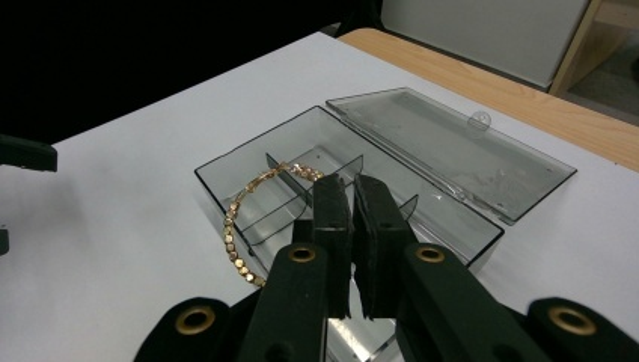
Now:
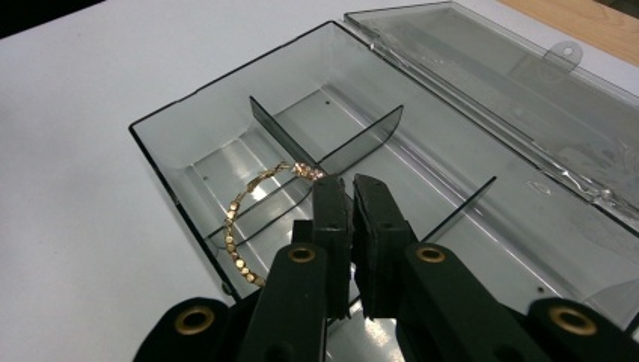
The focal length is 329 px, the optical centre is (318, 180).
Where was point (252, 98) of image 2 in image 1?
[267, 154]
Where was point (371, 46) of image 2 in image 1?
[341, 119]
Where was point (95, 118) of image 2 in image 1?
[164, 171]
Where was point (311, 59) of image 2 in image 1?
[305, 129]
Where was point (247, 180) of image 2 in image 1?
[264, 206]
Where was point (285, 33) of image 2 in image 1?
[291, 113]
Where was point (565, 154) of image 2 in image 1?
[457, 179]
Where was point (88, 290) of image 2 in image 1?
[162, 274]
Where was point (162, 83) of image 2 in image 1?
[208, 148]
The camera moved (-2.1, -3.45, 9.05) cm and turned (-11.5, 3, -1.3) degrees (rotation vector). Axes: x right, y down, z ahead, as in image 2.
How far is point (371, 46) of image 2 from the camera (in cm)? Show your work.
Match in image 1: (341, 119)
Lens distortion: small
With the camera's turn undone = (341, 119) rotated by (11.5, -3, 1.3) degrees = (327, 48)
Parallax in x = 327 - 371 = -44 px
Pixels from centre = 327 - 318 = 9 px
Depth = (focal length * move right - pixels from centre * move ahead) / parallax = (329 * (-2.1) - 9 * 9.05) / (-44) = (-690.9 - 81.45) / (-44) = -772.35 / (-44) = 17.6 cm
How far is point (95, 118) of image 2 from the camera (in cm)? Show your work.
Match in image 1: (164, 171)
Lens distortion: small
With the camera's turn undone = (164, 171) rotated by (11.5, -3, 1.3) degrees = (139, 99)
Parallax in x = 139 - 95 = 44 px
Pixels from centre = 139 - 318 = -179 px
Depth = (focal length * move right - pixels from centre * move ahead) / parallax = (329 * (-2.1) - (-179) * 9.05) / 44 = (-690.9 - (-1619.95)) / 44 = 929.05 / 44 = 21.1 cm
